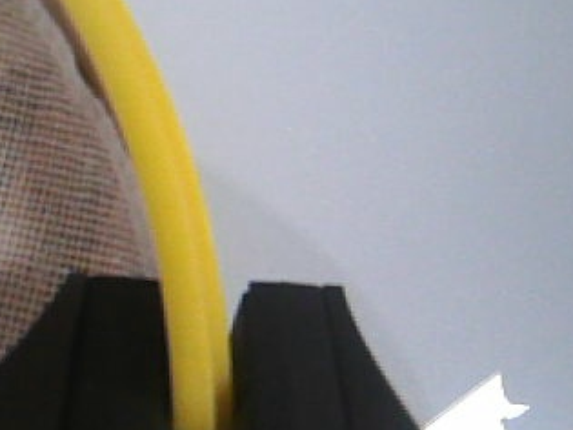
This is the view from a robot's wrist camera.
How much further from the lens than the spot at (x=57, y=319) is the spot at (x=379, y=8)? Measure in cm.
About 15.1 centimetres.
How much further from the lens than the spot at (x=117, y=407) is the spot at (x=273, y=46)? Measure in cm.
About 15.6 centimetres.
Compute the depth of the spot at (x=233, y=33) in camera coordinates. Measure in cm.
About 24.3 centimetres.
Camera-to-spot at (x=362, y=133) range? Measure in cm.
About 24.5 centimetres.
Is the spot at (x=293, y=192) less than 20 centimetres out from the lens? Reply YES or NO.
NO.
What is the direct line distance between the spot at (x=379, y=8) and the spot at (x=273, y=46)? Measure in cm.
About 3.3 centimetres.
